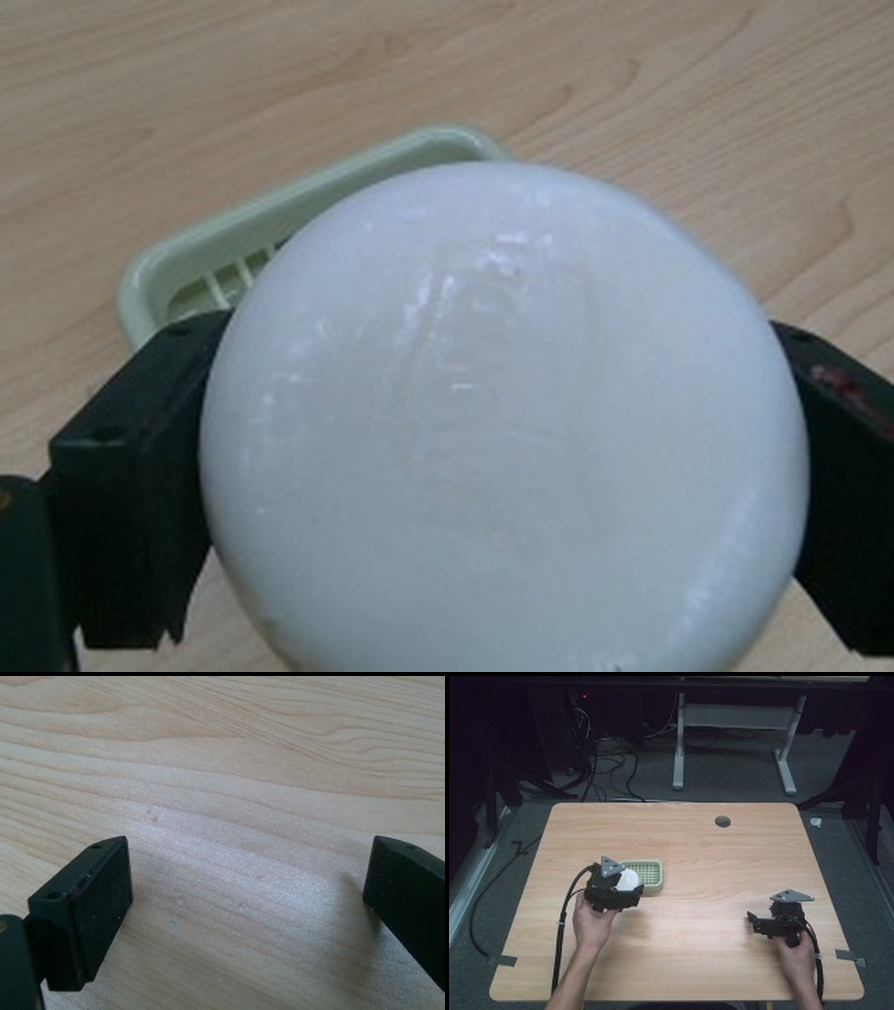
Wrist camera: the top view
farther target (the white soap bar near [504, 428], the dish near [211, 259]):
the dish
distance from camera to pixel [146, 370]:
3.1 inches
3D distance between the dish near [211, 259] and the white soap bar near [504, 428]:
5.9 inches
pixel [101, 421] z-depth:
2.7 inches
